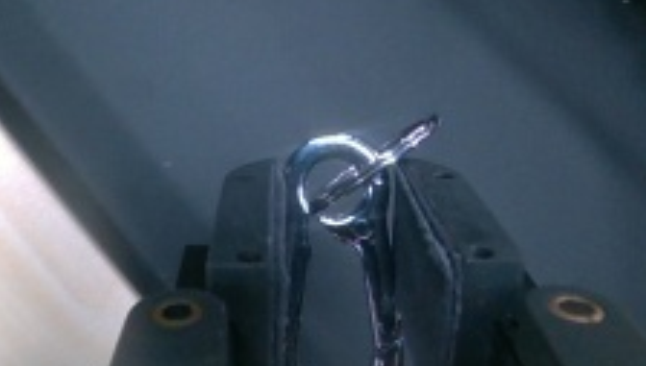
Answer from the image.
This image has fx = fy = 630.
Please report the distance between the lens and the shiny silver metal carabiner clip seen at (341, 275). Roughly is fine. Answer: about 16cm
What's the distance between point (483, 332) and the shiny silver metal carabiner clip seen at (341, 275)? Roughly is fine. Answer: about 8cm
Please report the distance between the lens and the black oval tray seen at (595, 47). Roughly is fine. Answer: about 18cm
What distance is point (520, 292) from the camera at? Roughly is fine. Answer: about 8cm
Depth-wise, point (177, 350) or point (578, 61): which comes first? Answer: point (177, 350)
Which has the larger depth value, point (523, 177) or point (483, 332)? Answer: point (523, 177)
